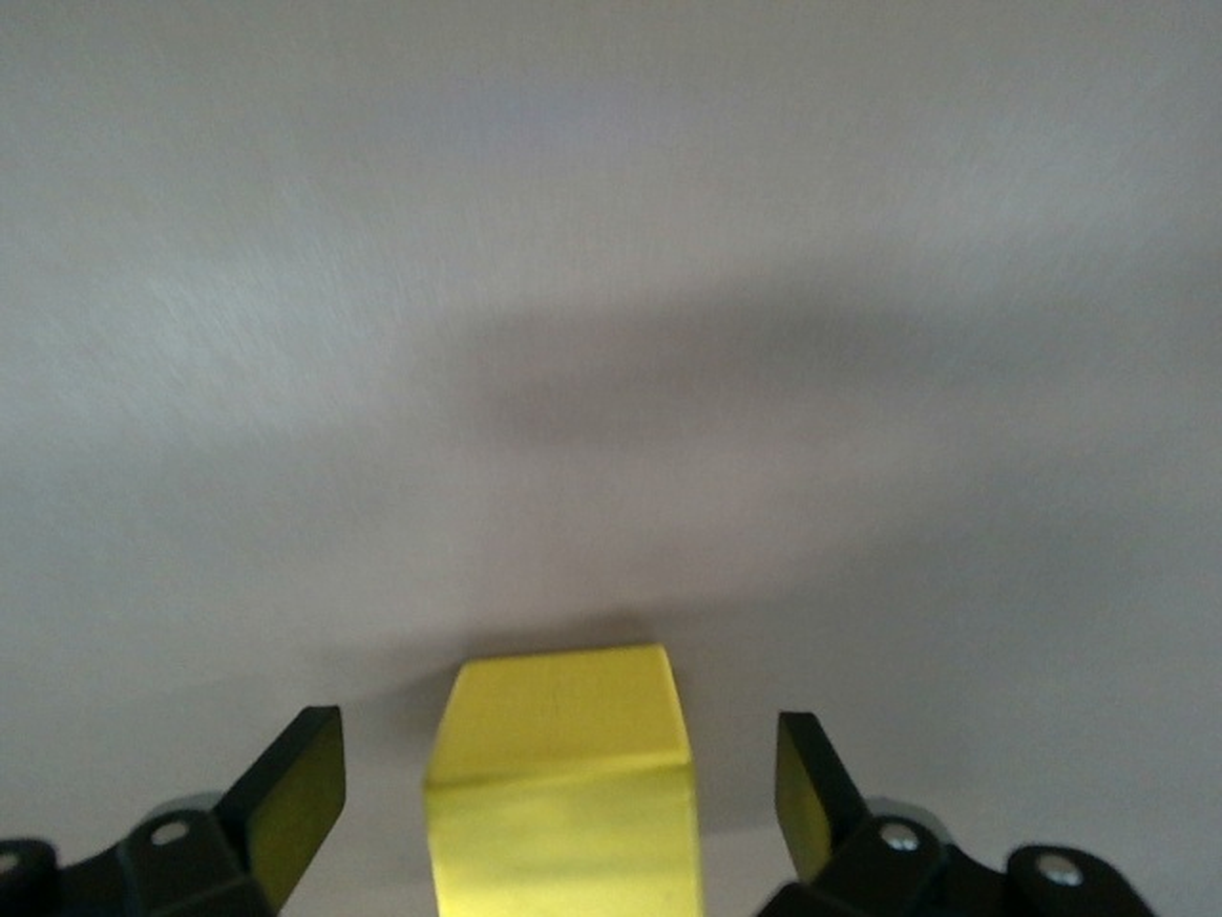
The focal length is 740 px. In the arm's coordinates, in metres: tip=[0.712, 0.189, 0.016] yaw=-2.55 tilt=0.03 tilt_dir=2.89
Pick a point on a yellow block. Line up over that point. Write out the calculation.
Yellow block: pixel (564, 784)
Going straight down, the gripper lands at: (567, 730)
Gap right in the picture ≈ 0.001 m
Gap up in the picture ≈ 0.007 m (as if seen from straight overhead; perspective puts the point's pixel below the landing spot)
Picture right, in the arm's axes = (cos(yaw), sin(yaw)) = (cos(-2.55), sin(-2.55)) = (-0.830, -0.558)
Picture up, in the arm's axes = (-sin(yaw), cos(yaw)) = (0.558, -0.830)
Move = gap right × picture right + gap up × picture up = 0.001 × (-0.830, -0.558) + 0.007 × (0.558, -0.830) = (0.003, -0.006) m
New position = tip + move = (0.712, 0.189) + (0.003, -0.006) = (0.715, 0.183) m
Distance to move = √(0.003² + (-0.006)²) = 0.007 m
Lined up already (within 0.02 m)? 0.007 < 0.02, so yes
